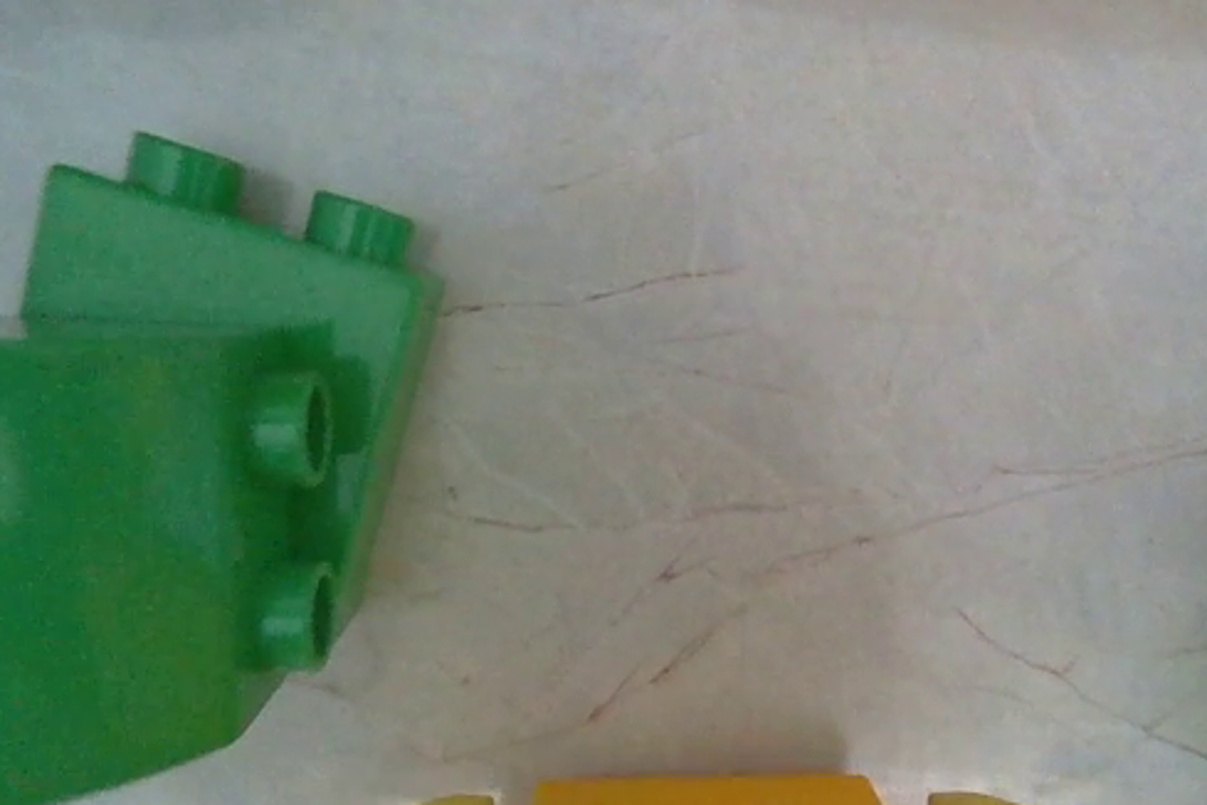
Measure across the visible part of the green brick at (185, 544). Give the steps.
Physical size ≈ 5.2 cm
Endpoints: (185, 146), (185, 759)
Apparent size = 759 - 146 = 613 px
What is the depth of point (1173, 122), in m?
0.105
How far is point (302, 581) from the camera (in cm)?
7.9
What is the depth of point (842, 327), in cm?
10.5
